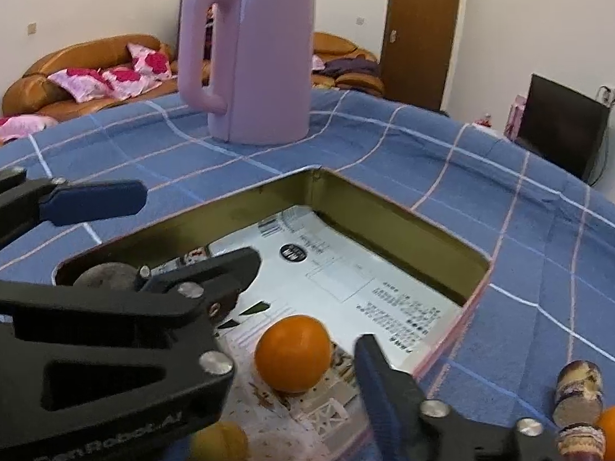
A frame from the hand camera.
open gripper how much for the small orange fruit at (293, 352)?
0.032 m

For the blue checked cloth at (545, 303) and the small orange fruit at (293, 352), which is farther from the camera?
the blue checked cloth

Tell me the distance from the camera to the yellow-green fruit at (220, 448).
0.110 m

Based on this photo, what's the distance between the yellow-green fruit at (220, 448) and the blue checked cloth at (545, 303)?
0.256 m

